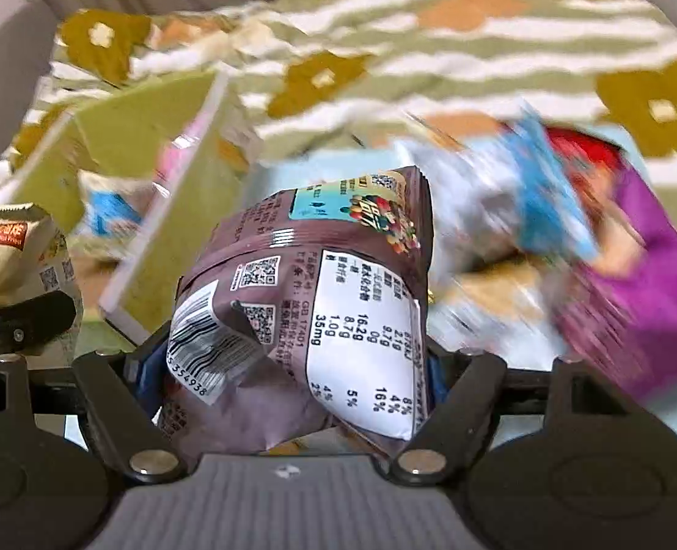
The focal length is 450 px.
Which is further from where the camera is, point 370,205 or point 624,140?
point 624,140

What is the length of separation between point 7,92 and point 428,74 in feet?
4.287

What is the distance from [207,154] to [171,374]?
30.5 cm

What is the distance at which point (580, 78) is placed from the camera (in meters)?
0.668

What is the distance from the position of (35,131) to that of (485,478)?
1.358 m

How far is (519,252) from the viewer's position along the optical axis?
0.280 metres

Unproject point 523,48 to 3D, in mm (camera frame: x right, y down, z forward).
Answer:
(373, -423, 755)

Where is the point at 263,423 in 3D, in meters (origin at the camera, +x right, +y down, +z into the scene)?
(-0.017, 0.036, 0.104)

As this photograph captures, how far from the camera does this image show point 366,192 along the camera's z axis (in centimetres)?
13.9

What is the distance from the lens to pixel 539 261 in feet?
0.887

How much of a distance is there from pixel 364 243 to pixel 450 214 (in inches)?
6.43

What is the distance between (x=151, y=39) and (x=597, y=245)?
130.1 centimetres

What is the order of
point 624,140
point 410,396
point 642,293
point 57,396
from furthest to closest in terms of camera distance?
point 624,140
point 642,293
point 410,396
point 57,396

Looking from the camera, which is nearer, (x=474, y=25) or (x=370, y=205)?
(x=370, y=205)

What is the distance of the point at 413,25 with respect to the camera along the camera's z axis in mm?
891

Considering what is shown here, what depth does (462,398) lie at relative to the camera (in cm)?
8.0

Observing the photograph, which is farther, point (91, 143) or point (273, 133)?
point (273, 133)

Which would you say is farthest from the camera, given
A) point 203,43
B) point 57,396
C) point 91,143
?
point 203,43

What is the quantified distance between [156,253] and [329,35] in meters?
0.884

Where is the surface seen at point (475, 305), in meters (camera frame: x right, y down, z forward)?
(0.080, 0.019, 0.258)

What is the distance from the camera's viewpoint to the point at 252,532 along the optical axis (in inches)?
1.83

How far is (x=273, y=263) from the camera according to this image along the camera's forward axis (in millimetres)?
115

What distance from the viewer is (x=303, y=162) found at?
479 millimetres
